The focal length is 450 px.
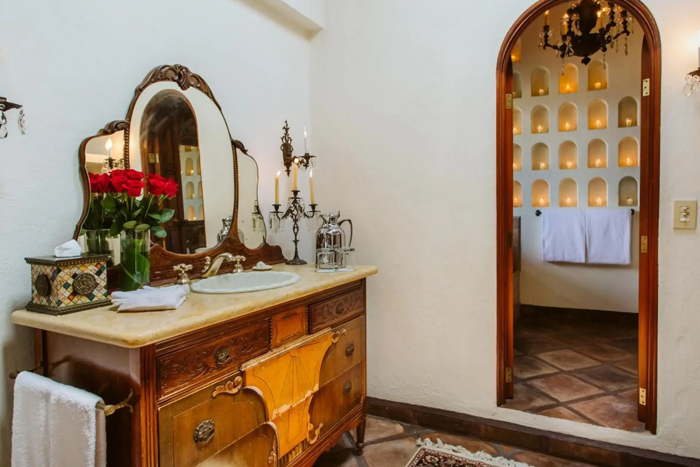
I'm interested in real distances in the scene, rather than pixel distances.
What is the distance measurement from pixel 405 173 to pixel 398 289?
666 millimetres

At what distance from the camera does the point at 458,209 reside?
243cm

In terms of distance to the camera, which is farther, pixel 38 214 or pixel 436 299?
pixel 436 299

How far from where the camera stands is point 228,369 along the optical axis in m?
1.44

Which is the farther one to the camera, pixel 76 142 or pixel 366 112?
pixel 366 112

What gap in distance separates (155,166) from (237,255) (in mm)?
564

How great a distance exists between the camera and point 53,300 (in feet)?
4.52

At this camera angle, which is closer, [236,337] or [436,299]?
[236,337]

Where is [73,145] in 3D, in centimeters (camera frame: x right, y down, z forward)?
(-94, -30, 164)

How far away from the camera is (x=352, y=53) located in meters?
2.72

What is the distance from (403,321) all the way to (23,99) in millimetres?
1964

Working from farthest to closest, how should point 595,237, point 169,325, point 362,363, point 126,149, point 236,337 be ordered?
point 595,237, point 362,363, point 126,149, point 236,337, point 169,325

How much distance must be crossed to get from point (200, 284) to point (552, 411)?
191 cm

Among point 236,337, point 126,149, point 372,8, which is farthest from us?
point 372,8

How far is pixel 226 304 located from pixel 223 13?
5.01 ft

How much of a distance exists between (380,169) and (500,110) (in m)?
0.73

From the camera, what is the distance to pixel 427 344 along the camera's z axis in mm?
2540

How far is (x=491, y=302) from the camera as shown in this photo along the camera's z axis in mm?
2358

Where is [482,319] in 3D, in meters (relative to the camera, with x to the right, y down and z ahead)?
(0.72, 0.47, 2.38)

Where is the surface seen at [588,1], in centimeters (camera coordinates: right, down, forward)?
(146, -141, 274)

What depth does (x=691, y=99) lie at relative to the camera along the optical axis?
6.18ft

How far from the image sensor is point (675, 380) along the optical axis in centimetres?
193

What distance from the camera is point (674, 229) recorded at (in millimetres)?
1919
